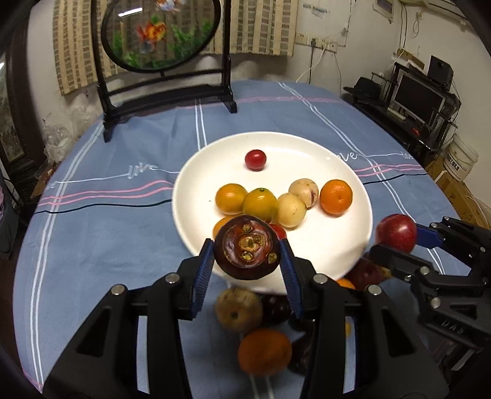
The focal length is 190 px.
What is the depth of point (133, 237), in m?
0.204
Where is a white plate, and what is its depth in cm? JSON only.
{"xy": [333, 243], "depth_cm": 20.7}
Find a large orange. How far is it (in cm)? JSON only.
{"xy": [336, 194], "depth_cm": 21.2}
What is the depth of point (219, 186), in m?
0.261
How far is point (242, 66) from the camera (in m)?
0.955
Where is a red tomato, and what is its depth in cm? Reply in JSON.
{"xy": [254, 158], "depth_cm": 27.0}
